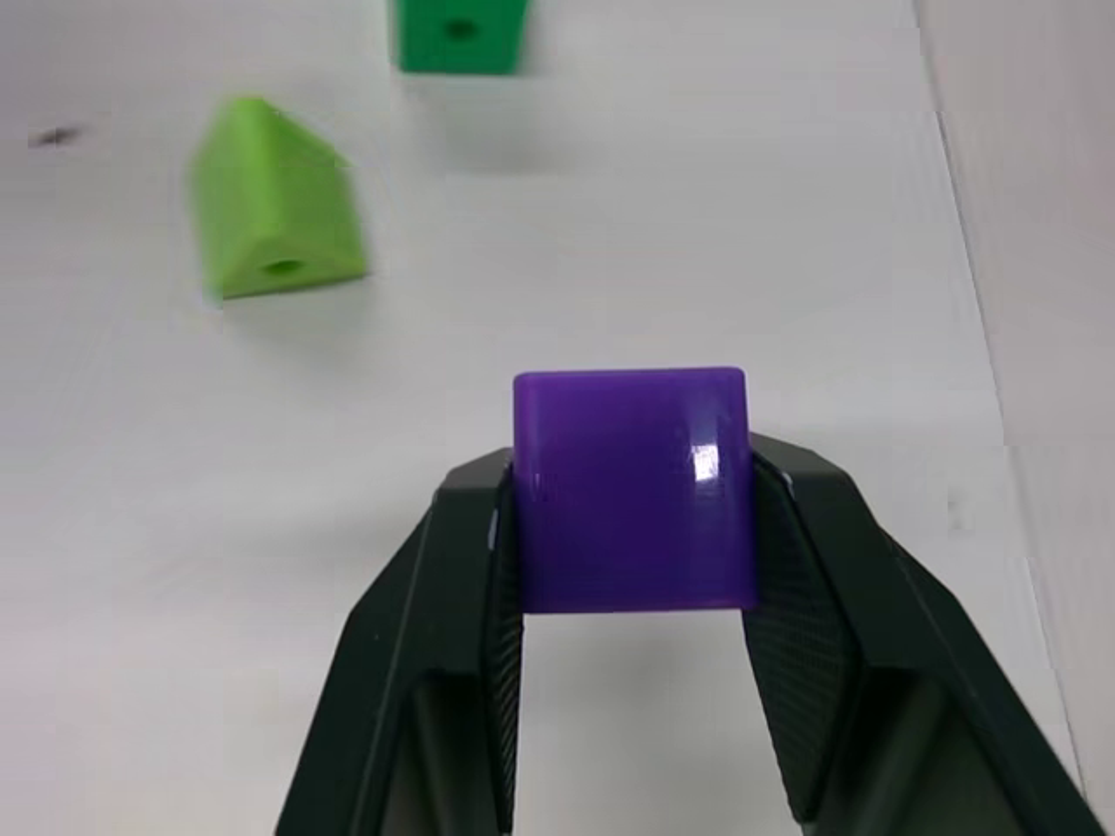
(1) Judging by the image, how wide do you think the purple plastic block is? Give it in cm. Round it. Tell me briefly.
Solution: I'd put it at 3 cm.
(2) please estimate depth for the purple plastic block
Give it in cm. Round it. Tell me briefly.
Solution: About 8 cm.
